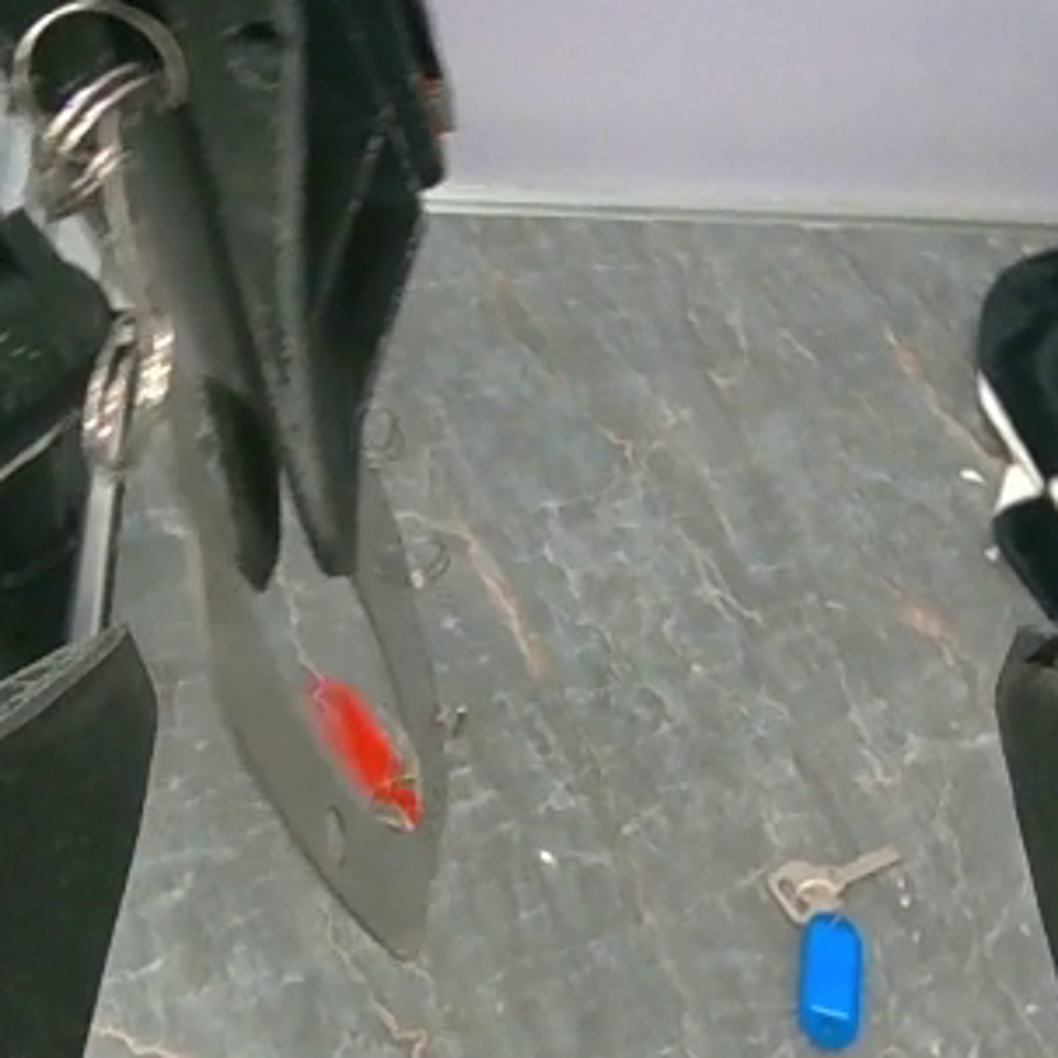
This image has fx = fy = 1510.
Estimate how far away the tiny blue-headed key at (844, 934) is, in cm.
53.9
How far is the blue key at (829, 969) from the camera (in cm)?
51.1
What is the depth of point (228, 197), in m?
0.23
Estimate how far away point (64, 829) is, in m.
0.12
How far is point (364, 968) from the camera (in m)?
0.51
